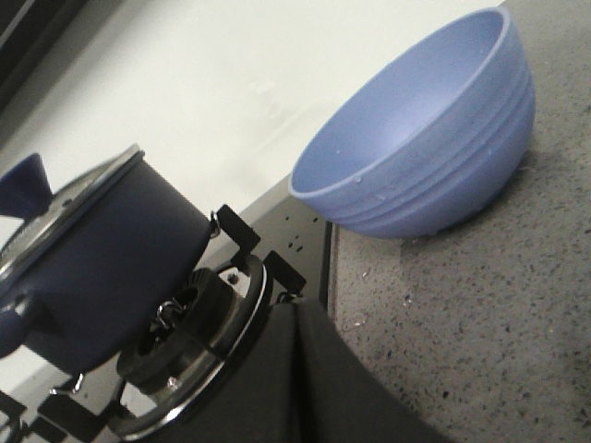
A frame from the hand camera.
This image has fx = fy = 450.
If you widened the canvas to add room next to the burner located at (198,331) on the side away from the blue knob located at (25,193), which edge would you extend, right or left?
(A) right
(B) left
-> (A) right
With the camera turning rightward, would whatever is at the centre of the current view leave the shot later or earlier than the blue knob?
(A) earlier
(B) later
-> (B) later
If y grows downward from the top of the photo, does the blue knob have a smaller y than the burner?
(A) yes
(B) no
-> (A) yes
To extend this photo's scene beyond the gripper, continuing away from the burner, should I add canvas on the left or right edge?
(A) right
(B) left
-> (A) right
